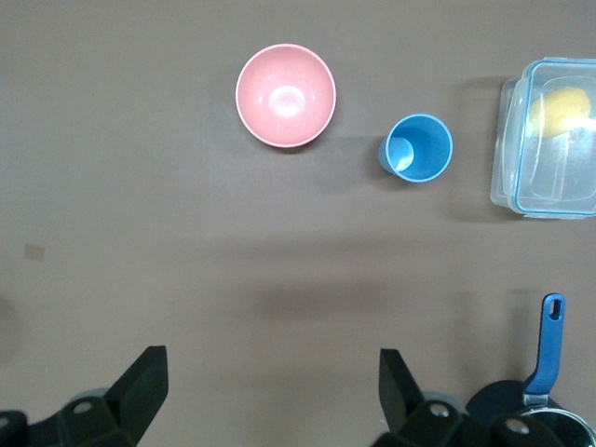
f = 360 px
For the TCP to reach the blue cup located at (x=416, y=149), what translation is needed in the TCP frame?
Roughly 0.187 m right, 0.128 m up and 0.386 m forward.
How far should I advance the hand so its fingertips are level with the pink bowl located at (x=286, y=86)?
Looks like 0.383 m.
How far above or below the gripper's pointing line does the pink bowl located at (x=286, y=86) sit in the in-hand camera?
Should be 0.217 m up.
